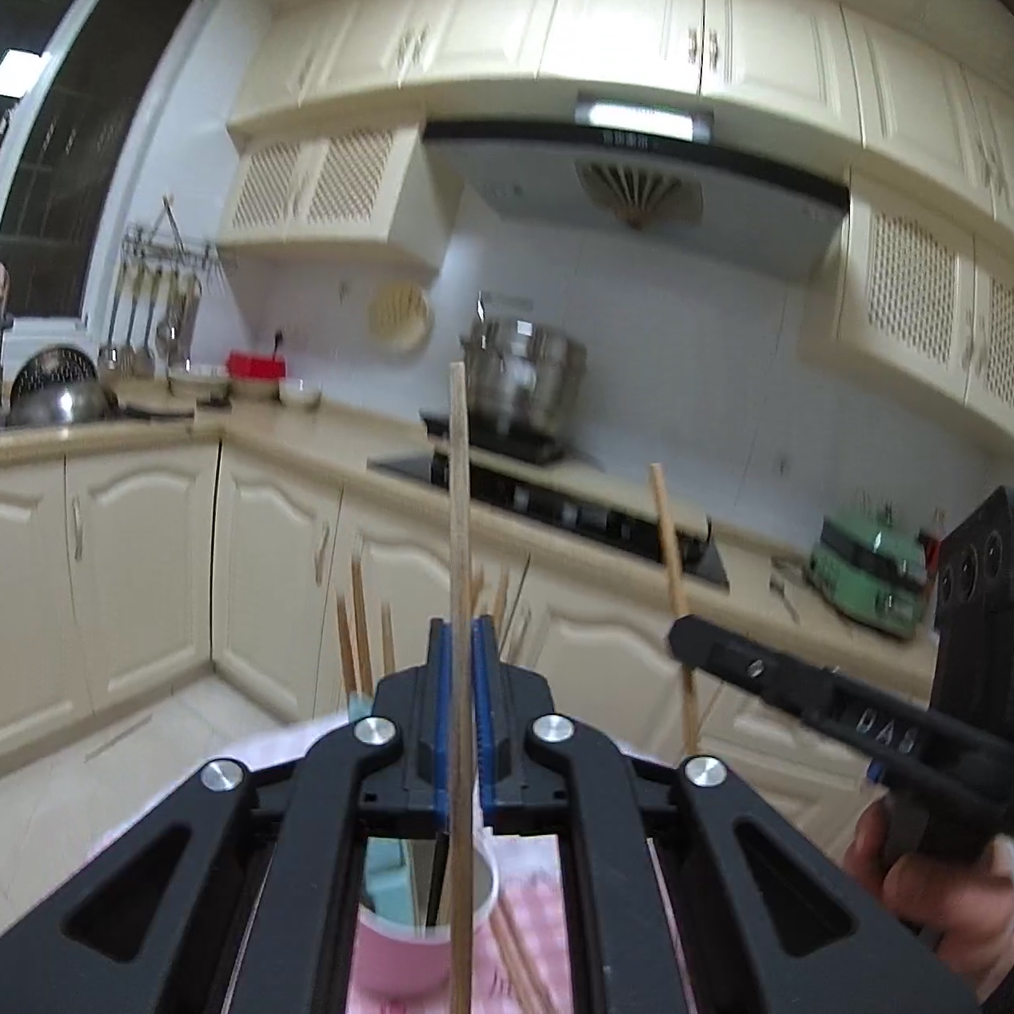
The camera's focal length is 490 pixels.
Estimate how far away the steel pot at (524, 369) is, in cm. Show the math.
Real size: about 23.7 cm
Opposite edges: (512, 427), (528, 321)
Size in the image = sqrt((528 - 512)^2 + (427 - 321)^2) = 107 px
Distance from the camera = focal length * real size / size in the image = 490 * 23.7 / 107 = 108.5 cm
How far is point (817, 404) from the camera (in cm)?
104.0
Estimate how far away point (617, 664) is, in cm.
80.6
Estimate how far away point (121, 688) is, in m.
1.010
